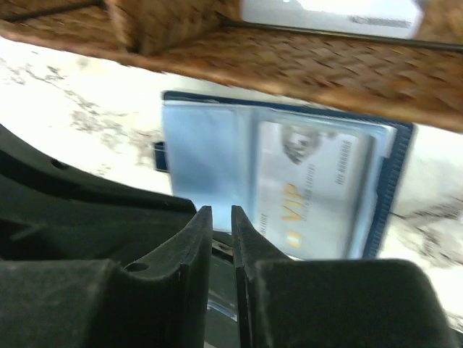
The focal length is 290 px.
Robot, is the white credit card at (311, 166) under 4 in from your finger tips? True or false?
True.
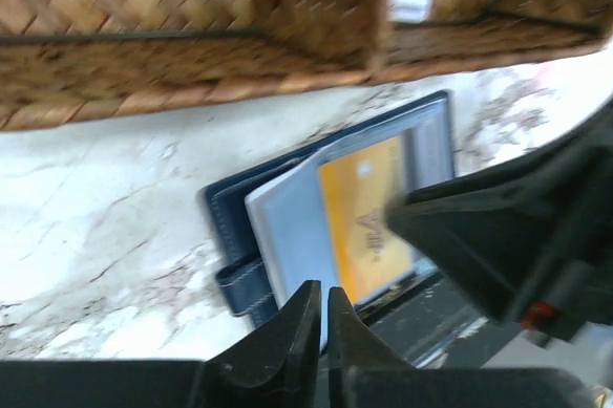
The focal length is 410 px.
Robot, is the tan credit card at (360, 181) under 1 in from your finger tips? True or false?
False.
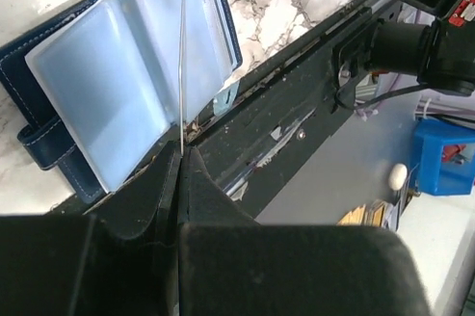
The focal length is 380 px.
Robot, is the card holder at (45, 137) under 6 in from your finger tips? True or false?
True.
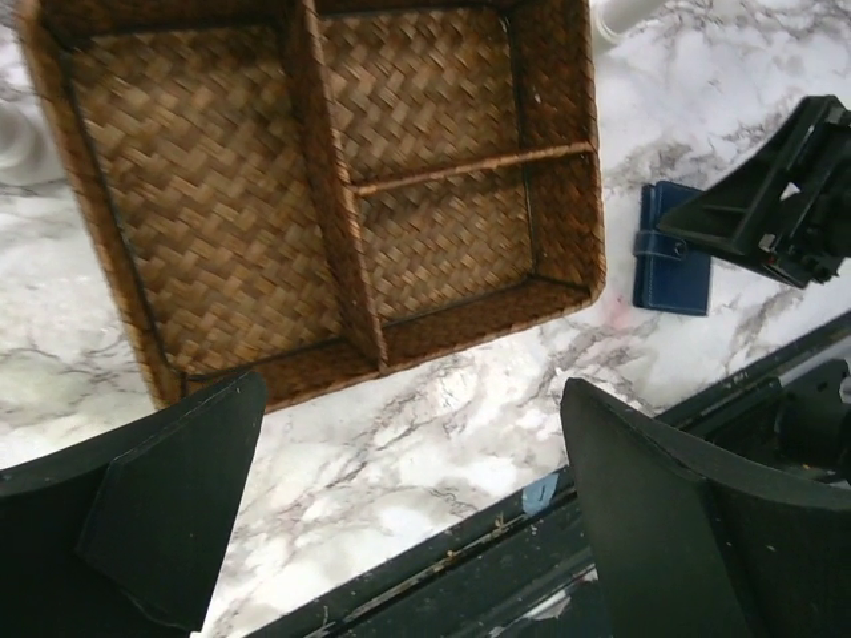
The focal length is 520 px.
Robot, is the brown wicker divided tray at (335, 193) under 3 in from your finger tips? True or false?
False.
